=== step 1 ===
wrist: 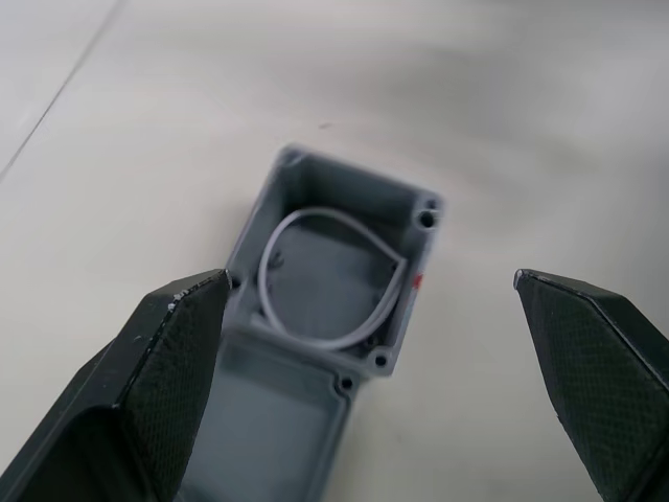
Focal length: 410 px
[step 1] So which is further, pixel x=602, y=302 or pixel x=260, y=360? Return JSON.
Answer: {"answer": "pixel x=260, y=360"}
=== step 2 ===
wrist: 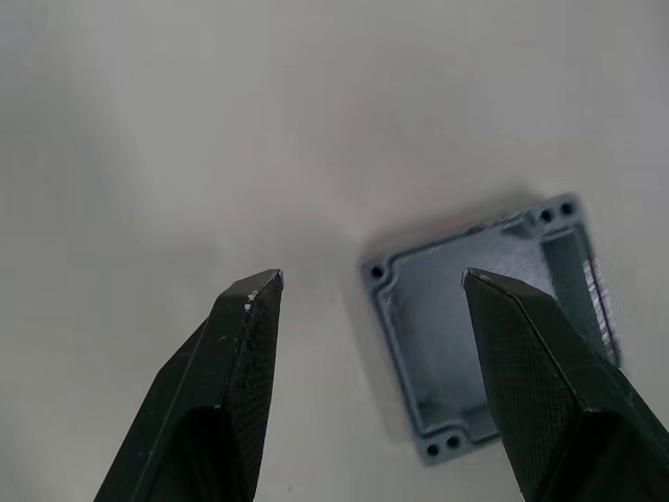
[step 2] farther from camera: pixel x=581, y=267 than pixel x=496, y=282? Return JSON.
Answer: {"answer": true}
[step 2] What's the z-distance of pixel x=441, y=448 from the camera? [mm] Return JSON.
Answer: {"answer_mm": 139}
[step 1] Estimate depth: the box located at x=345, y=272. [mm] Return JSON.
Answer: {"answer_mm": 197}
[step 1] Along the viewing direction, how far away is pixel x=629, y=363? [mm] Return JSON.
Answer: {"answer_mm": 63}
